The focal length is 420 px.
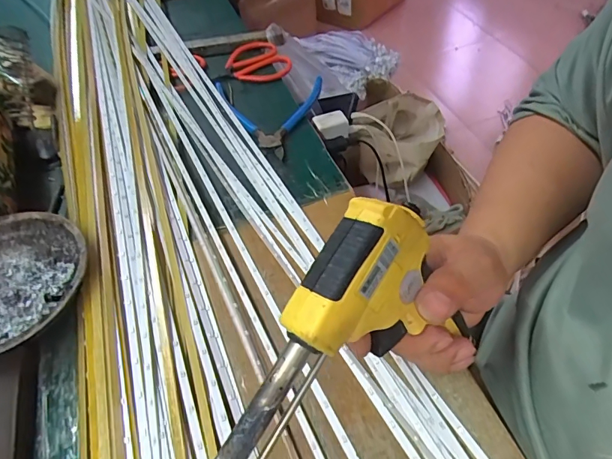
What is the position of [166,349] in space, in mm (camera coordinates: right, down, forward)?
(-102, 88, 315)

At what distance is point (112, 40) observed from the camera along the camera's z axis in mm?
567

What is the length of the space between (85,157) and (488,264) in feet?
1.28

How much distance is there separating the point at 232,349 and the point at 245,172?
18.4cm

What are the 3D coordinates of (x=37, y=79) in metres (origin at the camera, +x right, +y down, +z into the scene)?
(-0.293, -0.164, 0.479)

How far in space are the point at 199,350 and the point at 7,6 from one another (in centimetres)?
76.0

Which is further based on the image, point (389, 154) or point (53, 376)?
point (389, 154)

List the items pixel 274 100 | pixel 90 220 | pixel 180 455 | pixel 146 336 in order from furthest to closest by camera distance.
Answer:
pixel 274 100 → pixel 90 220 → pixel 146 336 → pixel 180 455

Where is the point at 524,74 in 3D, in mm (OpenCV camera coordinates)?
(1214, -859, 2274)

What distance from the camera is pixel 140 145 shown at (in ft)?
1.48

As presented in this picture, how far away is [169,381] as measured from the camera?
301 mm

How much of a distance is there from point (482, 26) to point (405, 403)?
2280 mm

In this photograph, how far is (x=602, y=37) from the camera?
0.950ft

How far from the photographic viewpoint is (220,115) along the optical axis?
0.48m

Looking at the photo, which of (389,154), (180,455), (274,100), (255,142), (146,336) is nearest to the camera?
(180,455)

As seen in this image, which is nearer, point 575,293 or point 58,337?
point 575,293

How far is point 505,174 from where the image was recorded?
35.5 centimetres

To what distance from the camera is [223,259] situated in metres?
0.36

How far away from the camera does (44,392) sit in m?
0.32

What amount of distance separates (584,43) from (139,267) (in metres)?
0.40

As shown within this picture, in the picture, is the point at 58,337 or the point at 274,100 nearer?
the point at 58,337

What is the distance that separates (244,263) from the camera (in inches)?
14.37

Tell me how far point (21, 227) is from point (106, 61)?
10.27 inches
